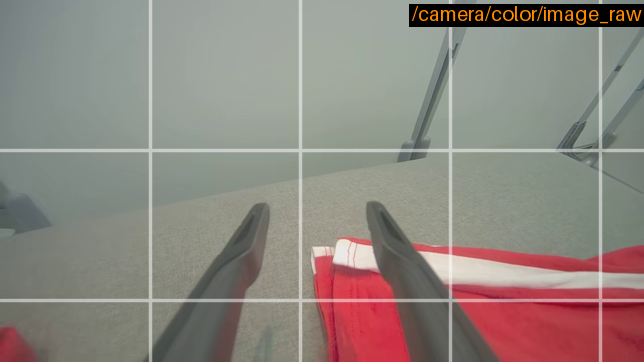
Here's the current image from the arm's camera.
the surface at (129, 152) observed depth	44.8 centimetres.
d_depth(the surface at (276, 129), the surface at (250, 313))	35.9 centimetres.
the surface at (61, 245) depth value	22.7 centimetres.
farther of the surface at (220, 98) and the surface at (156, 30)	The surface at (220, 98).
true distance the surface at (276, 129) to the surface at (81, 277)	40.3 centimetres.
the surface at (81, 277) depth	19.8 centimetres.
